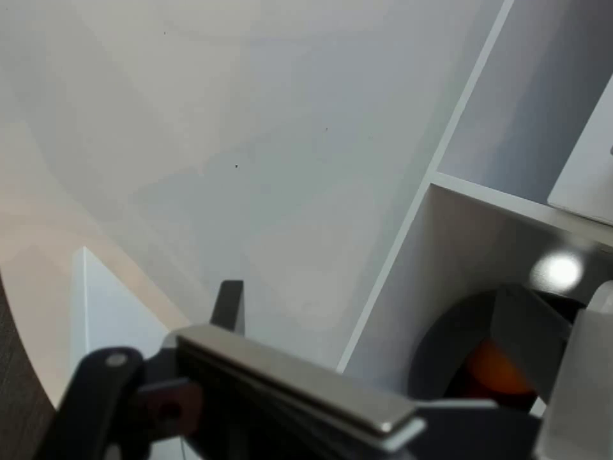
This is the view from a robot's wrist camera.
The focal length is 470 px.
(1) Looking at this photo, what's the depth of the dark bowl near 437,348?
Solution: About 348mm from the camera.
(2) Looking at this photo, what's the depth of point 572,409?
Solution: About 89mm from the camera.
(3) Looking at this photo, what's the depth of point 205,138?
Solution: About 333mm from the camera.
(4) Looking at this photo, what's the depth of point 333,184?
Solution: About 389mm from the camera.
